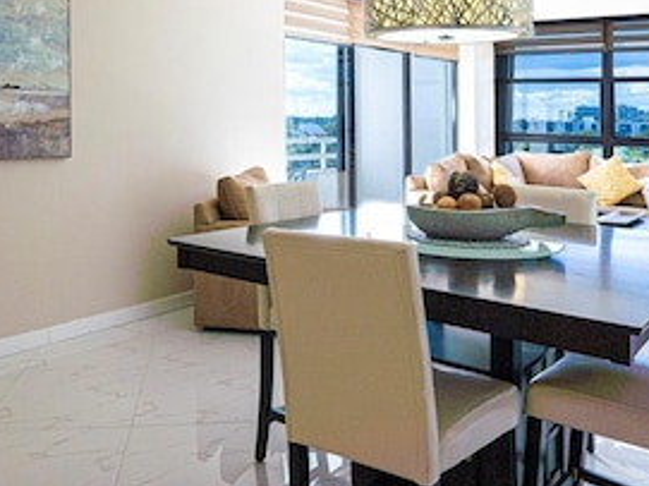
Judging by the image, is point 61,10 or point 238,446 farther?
point 61,10

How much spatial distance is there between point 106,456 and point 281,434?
0.69 metres

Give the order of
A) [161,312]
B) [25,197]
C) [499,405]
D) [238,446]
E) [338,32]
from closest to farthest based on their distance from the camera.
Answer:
[499,405]
[238,446]
[25,197]
[161,312]
[338,32]

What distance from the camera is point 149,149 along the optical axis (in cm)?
544

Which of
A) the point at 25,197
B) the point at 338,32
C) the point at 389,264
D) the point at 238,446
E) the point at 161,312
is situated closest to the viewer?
the point at 389,264

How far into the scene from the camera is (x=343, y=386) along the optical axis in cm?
184

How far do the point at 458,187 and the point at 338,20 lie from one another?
5181 millimetres

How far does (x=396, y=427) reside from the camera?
177cm

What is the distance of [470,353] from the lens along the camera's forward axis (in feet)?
8.03

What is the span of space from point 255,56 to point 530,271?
4.51 meters

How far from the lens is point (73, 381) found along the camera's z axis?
407cm

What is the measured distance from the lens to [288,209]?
3426 mm

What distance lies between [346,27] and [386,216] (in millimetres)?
4484

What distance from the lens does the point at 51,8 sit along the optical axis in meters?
4.71

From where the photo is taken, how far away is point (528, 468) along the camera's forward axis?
2.12m

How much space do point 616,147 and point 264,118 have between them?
15.6 ft

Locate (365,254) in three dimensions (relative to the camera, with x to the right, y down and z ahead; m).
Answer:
(0.08, 0.03, 1.71)

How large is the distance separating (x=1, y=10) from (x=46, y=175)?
2.99 feet

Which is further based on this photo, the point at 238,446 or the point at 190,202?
the point at 190,202

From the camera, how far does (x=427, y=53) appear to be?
909 centimetres

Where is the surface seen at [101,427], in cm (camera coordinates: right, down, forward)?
(-94, 78, 344)

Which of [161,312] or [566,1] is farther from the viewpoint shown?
[566,1]

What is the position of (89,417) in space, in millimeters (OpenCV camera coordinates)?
(-1021, 761, 3558)
